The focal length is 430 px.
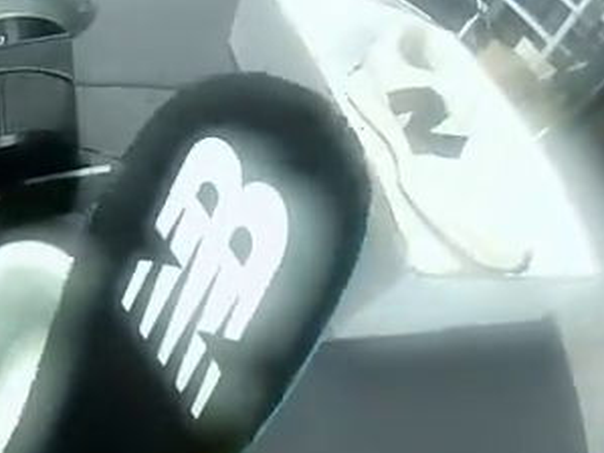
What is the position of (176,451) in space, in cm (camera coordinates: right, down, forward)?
(-3.2, 5.9, 9.8)

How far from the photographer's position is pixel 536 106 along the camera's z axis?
2.514 metres

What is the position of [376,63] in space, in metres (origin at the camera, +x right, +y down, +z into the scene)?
(0.088, -0.180, 0.445)

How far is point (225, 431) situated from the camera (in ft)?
0.324

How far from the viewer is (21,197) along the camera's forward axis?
16.7 cm

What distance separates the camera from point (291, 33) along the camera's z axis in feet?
1.111

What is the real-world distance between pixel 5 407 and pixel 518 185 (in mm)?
442

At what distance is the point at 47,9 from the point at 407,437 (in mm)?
343

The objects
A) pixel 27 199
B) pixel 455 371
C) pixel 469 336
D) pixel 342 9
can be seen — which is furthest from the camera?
pixel 342 9

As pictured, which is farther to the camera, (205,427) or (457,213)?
(457,213)

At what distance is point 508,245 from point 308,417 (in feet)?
0.804

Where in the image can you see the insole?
(200, 292)

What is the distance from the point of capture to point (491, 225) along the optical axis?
1.213 feet

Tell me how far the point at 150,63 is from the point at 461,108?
312 mm

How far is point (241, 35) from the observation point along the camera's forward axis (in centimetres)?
44.4

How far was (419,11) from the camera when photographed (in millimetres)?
1308

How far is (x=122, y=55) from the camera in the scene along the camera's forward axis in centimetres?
40.1

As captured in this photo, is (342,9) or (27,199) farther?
(342,9)
